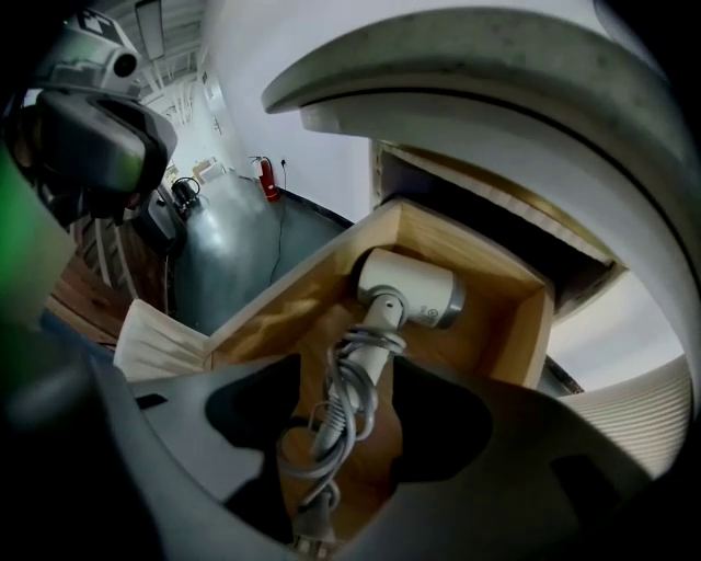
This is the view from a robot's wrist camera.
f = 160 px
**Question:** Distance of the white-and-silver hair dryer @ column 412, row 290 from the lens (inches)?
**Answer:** 6.6

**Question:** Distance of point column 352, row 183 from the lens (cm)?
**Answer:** 92.0

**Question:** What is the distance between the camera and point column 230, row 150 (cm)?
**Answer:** 201.0

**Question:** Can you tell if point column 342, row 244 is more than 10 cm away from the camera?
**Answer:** Yep

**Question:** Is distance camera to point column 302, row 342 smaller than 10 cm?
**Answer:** Nope

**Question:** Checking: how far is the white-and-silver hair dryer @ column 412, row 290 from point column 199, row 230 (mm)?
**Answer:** 2422

